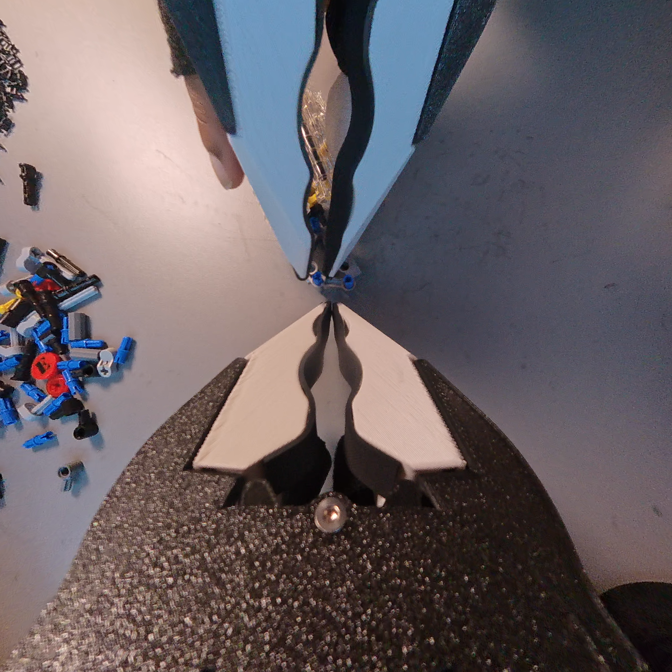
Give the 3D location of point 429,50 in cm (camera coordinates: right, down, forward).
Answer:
(2.8, -8.5, 8.4)

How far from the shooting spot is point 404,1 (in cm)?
7.5

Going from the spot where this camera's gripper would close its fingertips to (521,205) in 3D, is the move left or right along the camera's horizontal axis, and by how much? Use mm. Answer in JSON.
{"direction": "right", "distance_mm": 110}

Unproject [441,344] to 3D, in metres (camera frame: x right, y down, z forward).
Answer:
(0.061, 0.005, 0.162)

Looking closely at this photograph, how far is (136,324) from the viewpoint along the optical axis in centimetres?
16.9

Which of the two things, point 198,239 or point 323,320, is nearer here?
point 323,320

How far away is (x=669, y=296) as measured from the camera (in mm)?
159

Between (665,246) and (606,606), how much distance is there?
195mm

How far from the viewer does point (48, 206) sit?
17.7cm

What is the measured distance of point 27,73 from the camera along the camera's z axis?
0.612 feet

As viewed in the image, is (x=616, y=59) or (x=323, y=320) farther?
(x=616, y=59)

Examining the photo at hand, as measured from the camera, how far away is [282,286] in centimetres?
16.9

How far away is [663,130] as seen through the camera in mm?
168

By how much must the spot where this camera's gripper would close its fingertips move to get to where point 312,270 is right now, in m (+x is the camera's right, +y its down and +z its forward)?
(-0.013, -0.021, 0.002)

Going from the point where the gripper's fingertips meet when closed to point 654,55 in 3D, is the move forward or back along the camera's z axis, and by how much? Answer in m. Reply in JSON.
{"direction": "forward", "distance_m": 0.020}

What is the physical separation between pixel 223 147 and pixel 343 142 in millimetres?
50

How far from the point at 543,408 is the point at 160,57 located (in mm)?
321

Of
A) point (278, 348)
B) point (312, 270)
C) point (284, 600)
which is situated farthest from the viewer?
point (312, 270)

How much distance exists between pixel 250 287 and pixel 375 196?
9.2 centimetres

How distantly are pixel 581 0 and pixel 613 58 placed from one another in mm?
44

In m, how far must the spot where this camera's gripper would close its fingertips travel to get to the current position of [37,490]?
0.199

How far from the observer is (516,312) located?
0.532 ft

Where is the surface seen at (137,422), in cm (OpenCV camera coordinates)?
(-11.5, 5.0, 16.4)

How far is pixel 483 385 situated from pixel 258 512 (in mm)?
145

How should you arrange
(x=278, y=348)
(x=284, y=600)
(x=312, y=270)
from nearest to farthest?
(x=284, y=600) < (x=278, y=348) < (x=312, y=270)

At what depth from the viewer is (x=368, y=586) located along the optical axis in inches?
1.71

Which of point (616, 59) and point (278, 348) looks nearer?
point (278, 348)
